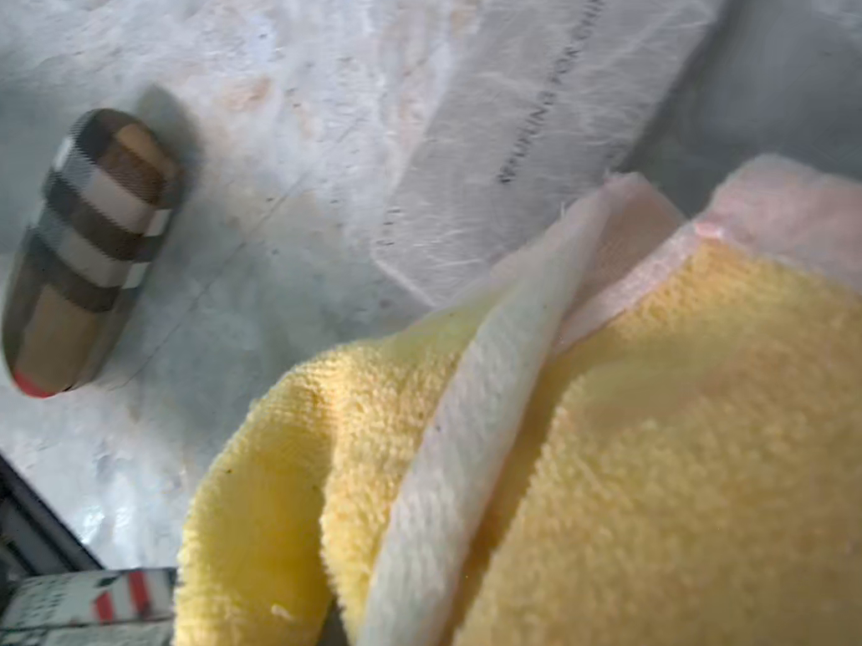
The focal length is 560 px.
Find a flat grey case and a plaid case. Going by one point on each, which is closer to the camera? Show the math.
Flat grey case: pixel (589, 49), depth ≈ 18.1 cm
Plaid case: pixel (92, 250), depth ≈ 28.6 cm
Depths: 18.1 < 28.6
Answer: flat grey case
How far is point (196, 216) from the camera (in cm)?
29.9
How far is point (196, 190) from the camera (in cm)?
29.8
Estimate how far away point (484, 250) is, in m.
0.199
